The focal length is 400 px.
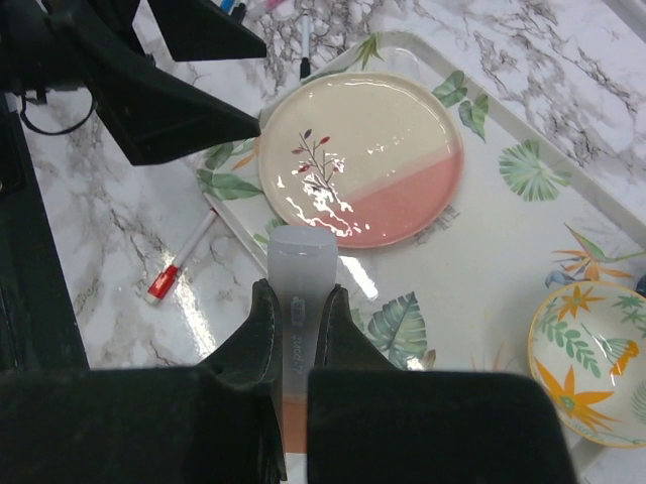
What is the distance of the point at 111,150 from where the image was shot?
0.446m

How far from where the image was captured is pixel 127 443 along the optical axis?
31mm

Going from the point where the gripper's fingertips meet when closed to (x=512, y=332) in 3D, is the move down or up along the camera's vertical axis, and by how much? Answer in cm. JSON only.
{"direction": "down", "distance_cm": 6.0}

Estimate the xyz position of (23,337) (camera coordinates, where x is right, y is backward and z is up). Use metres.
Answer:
(-0.293, -0.380, -0.091)

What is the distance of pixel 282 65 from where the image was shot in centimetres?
47.4

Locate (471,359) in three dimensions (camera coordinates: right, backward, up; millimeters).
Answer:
(130, -351, -103)

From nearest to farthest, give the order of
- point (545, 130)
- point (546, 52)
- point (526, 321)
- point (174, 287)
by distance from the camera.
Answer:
point (526, 321), point (174, 287), point (545, 130), point (546, 52)

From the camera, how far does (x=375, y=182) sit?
0.400 metres

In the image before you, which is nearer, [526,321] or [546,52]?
[526,321]

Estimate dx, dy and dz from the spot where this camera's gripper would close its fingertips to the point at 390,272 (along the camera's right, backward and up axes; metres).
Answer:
(0.067, -0.229, -0.008)

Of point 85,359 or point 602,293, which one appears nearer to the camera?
point 602,293

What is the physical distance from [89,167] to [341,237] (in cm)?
29.7

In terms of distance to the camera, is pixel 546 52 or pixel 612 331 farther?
pixel 546 52

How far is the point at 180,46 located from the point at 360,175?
197mm

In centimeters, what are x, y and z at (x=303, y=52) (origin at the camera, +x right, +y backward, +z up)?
(-2.7, -46.9, 22.8)

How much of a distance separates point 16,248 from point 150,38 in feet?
0.975

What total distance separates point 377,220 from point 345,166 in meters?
0.068

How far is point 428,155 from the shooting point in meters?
0.405

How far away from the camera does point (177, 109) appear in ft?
0.780

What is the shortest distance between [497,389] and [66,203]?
0.496 m

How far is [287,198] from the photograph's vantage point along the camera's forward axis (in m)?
0.402

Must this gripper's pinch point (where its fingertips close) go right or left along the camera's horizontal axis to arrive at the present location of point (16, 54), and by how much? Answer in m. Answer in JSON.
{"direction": "left", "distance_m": 0.178}

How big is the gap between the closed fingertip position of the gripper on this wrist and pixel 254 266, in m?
0.254

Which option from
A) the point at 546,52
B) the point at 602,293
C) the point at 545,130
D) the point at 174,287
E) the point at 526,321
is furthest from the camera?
the point at 546,52

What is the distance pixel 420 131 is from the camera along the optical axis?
415mm

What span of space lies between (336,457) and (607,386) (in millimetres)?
394

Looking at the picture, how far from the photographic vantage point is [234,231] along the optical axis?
1.276ft
